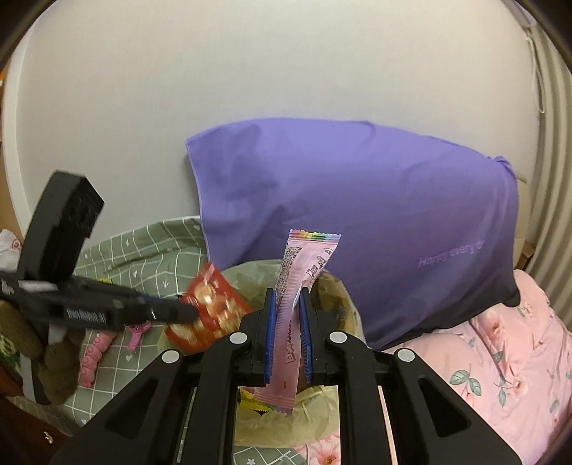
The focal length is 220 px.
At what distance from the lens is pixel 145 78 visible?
280mm

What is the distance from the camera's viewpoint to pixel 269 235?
1.139ft

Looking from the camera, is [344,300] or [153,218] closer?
[344,300]

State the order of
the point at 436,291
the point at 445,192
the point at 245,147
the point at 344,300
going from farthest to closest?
the point at 436,291 > the point at 445,192 > the point at 245,147 > the point at 344,300

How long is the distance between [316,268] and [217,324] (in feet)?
0.340

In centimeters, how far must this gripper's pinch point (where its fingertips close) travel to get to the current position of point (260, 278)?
14.3

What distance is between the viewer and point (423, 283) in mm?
449

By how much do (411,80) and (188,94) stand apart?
51.5 centimetres

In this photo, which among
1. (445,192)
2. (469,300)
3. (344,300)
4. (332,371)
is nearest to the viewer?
(332,371)

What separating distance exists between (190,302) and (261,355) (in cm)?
11.7

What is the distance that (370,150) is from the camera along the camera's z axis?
36.0 cm

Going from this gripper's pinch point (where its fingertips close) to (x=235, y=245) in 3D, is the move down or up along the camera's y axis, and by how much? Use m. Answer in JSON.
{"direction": "up", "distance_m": 0.027}

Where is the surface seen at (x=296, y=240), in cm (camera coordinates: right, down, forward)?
(0.7, 0.1, 13.7)

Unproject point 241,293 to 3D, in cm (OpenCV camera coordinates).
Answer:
(-5.5, 6.7, 27.1)

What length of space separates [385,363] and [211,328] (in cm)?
14.3

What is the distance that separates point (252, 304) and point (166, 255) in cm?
25.8

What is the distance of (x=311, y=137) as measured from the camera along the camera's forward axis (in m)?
0.355

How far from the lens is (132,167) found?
363 millimetres

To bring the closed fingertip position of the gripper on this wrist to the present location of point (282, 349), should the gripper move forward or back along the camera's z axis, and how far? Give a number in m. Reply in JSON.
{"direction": "back", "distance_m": 0.024}

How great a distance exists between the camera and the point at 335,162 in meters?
0.343

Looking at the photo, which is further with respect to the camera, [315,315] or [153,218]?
[153,218]

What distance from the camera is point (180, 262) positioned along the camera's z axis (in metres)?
0.408

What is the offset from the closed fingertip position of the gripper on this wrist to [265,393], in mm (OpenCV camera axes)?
(-12, 48, -29)

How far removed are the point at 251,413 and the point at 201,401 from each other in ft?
0.670

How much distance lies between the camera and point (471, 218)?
42.5 centimetres

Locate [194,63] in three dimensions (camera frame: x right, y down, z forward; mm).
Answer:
(-173, -334, 293)

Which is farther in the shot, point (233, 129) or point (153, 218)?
point (153, 218)
